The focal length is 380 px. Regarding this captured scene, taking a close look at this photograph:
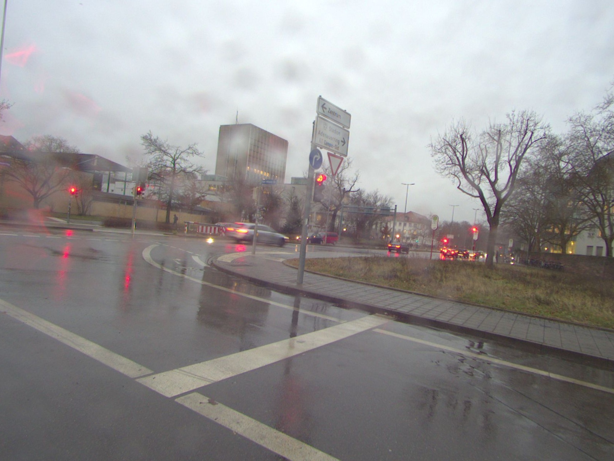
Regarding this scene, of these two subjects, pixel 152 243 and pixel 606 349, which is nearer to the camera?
pixel 606 349

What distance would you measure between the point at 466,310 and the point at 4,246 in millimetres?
12925

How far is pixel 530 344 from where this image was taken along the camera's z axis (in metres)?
7.09

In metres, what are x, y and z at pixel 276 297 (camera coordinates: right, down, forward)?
(-0.72, 1.54, 9.02)

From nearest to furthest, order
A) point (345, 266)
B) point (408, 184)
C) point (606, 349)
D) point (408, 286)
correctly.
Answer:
point (606, 349), point (408, 286), point (345, 266), point (408, 184)

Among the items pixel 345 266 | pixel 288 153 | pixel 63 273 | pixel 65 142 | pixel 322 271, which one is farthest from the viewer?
pixel 65 142

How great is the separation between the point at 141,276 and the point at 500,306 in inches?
373

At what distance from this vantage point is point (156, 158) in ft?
172

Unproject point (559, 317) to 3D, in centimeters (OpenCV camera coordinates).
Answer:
(638, 212, 936)

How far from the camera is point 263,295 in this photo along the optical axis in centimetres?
926

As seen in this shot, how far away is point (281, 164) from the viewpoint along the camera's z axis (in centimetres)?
1121

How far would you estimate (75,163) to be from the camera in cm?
3967

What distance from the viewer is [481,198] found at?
25.5m

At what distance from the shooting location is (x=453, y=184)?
26.1 metres

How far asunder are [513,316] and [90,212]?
5805cm

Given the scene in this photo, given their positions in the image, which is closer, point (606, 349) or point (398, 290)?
point (606, 349)

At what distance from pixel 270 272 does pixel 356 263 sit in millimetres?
5644

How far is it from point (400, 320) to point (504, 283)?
8222 millimetres

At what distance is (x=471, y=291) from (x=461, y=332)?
4523 mm

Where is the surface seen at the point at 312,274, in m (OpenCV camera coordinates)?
(0.20, 1.47, 13.11)

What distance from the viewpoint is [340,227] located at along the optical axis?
2893 inches

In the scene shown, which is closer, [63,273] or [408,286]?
[63,273]

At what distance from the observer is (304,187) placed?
11.3 metres
